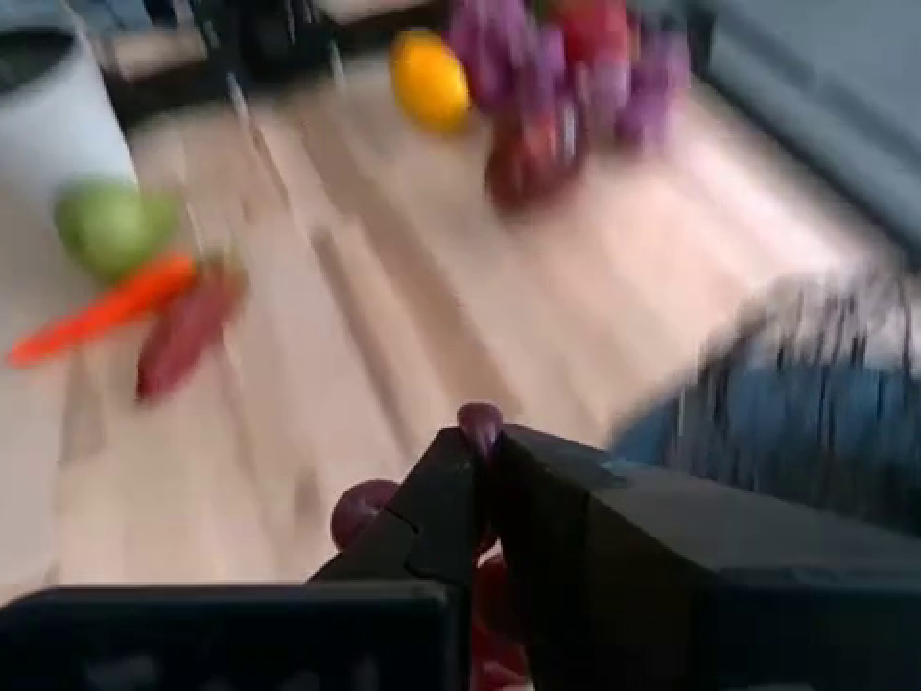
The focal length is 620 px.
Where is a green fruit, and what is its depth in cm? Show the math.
Pixel: (114, 219)
Opposite edges: (94, 272), (128, 183)
Apparent size = sqrt((128 - 94)^2 + (272 - 183)^2) = 95 px
Actual size ≈ 7.4 cm
Depth = focal length * actual size / apparent size = 620 * 7.4 / 95 = 48.3 cm
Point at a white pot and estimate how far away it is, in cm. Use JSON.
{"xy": [37, 137], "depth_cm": 44.0}
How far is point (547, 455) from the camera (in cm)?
8.6
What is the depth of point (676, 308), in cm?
45.7
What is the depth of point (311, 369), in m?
0.446
